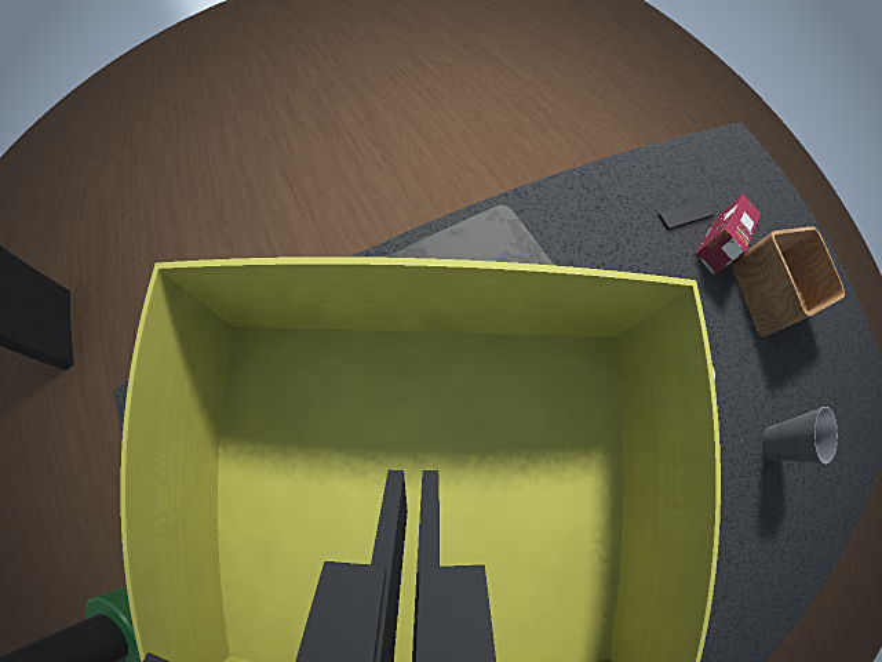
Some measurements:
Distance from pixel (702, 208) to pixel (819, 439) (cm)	32 centimeters
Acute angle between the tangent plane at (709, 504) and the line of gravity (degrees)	2°
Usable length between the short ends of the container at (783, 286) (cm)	15 centimeters
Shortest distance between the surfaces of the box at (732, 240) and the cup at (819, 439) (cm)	19 centimeters
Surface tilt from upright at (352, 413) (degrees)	90°
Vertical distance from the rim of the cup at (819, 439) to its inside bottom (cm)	8 centimeters
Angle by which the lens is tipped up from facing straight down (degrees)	18°
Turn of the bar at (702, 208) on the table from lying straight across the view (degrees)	21°
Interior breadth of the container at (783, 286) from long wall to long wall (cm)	10 centimeters
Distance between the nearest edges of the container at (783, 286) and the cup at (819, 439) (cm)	10 centimeters
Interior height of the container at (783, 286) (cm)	7 centimeters
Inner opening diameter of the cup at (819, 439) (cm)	6 centimeters
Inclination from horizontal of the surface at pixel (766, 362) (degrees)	0°
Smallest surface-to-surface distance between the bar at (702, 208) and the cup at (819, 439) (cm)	26 centimeters
